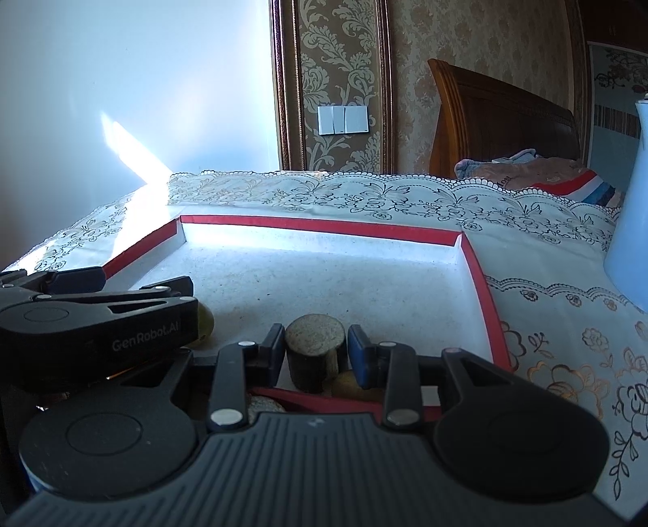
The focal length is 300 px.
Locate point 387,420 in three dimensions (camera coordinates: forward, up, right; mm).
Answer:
(56, -35, 15)

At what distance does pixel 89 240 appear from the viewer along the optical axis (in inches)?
15.08

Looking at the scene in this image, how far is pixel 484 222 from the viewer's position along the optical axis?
357 mm

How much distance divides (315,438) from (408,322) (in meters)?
0.173

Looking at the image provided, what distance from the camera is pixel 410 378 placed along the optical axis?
0.236 feet

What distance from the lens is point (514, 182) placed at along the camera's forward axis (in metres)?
0.829

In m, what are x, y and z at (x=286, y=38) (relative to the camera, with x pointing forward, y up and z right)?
(0.683, 0.612, -0.081)

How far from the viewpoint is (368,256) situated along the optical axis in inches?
11.38

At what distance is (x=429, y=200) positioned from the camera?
0.442 m

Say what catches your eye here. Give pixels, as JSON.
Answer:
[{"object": "pale blue vessel", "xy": [632, 227]}, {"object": "white lace tablecloth", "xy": [547, 324]}]

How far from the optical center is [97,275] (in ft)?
0.524

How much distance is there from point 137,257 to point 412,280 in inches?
10.70

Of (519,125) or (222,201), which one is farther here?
(519,125)

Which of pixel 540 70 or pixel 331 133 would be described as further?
pixel 540 70

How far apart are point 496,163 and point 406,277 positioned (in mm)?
1021

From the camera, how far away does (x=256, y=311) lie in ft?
0.756

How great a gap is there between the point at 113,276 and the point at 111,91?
724 mm

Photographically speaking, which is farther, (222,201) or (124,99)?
(124,99)
